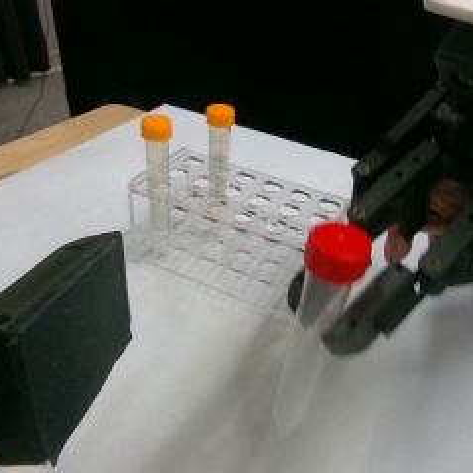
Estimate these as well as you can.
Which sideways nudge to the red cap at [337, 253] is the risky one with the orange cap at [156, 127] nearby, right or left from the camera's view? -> Left
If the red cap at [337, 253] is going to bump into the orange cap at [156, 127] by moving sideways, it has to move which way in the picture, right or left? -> Left
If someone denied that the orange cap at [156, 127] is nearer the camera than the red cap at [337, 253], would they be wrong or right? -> Right
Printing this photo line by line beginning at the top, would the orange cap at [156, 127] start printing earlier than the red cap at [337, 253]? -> Yes
